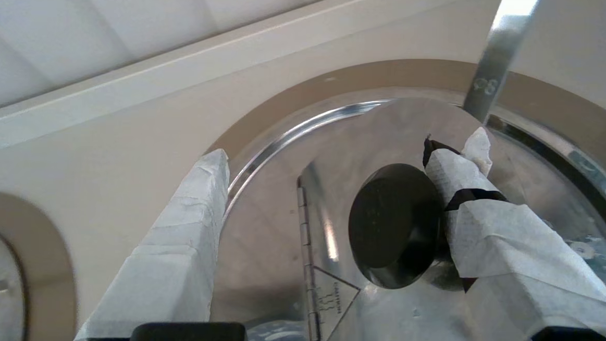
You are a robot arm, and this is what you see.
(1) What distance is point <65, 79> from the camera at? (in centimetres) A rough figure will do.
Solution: It's 29 cm away.
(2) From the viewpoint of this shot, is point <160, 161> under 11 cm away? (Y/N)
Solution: N
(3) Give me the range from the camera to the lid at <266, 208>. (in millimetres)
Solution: It's 213 mm away.
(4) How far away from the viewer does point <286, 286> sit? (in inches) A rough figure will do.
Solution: 7 in.
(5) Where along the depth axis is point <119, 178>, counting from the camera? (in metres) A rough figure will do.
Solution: 0.25 m from the camera.
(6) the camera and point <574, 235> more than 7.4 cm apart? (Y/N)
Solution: Y
